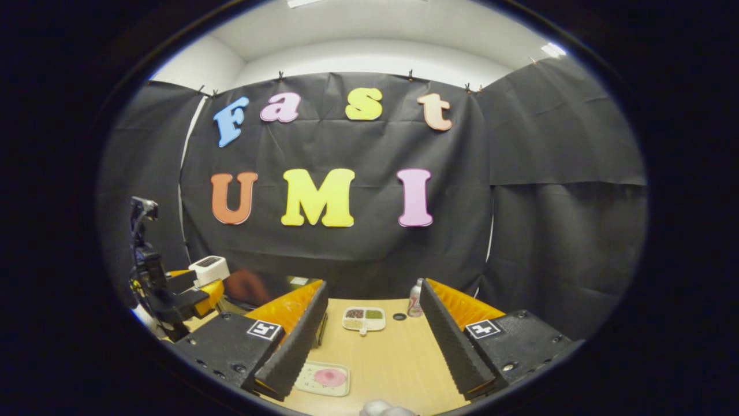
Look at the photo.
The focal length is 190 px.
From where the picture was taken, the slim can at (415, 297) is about 58.9cm away.
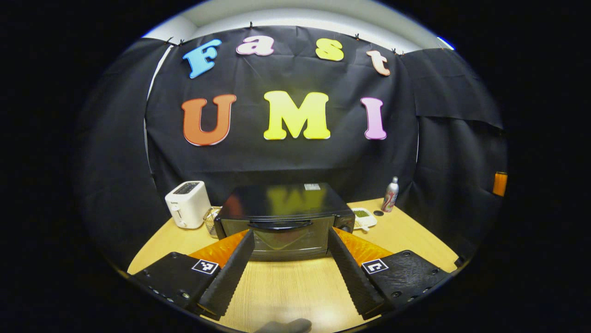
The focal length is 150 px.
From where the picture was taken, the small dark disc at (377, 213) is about 53.5cm away.
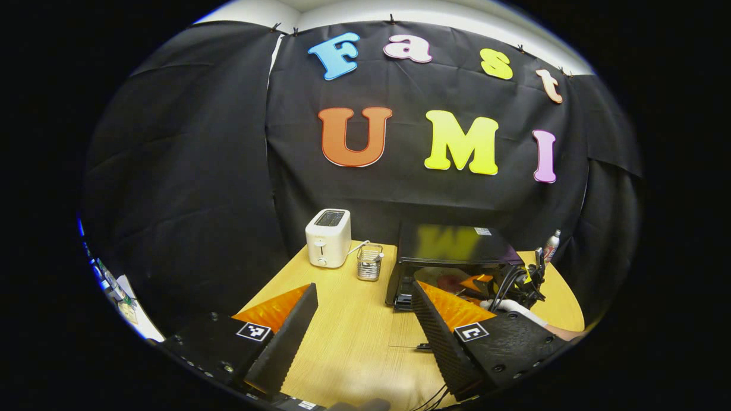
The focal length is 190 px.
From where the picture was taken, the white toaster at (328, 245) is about 53.4cm away.
